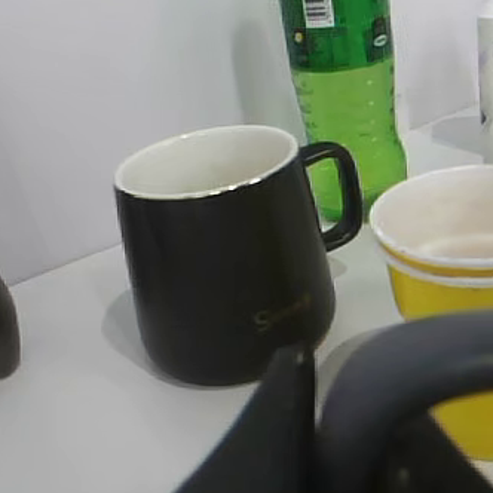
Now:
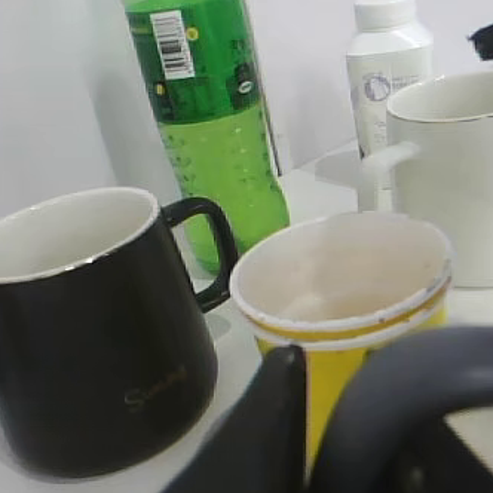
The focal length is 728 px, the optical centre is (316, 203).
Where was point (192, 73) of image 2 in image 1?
[332, 23]
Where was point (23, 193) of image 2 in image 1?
[161, 128]
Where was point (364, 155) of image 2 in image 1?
[486, 119]
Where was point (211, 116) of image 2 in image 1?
[345, 67]
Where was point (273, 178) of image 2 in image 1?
[396, 134]
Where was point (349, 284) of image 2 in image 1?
[478, 232]
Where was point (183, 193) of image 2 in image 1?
[309, 140]
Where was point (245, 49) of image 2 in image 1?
[384, 4]
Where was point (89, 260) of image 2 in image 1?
[232, 187]
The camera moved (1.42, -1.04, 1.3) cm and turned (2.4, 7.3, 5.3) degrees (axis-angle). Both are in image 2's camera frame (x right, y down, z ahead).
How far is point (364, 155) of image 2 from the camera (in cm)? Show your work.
In image 1: (486, 119)
Lens distortion: small
Corrected for the turn = (486, 119) rotated by (-2.4, -7.3, -5.3) degrees = (383, 140)
Shift in x = 383 − 364 = 19 px
Pixels from centre = 383 − 316 = 67 px
Depth = (focal length × move right − pixels from centre × move ahead) / shift = (728 × 1.42 − 67 × 1.3) / 19 = (1033.76 − 87.1) / 19 = 946.66 / 19 = 49.8 cm
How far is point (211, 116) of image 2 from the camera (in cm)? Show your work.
In image 1: (345, 67)
Lens distortion: small
Corrected for the turn = (345, 67) rotated by (-2.4, -7.3, -5.3) degrees = (241, 100)
Shift in x = 241 − 211 = 30 px
Pixels from centre = 241 − 316 = -75 px
Depth = (focal length × move right − pixels from centre × move ahead) / shift = (728 × 1.42 − (-75) × 1.3) / 30 = (1033.76 − (-97.5)) / 30 = 1131.26 / 30 = 37.7 cm
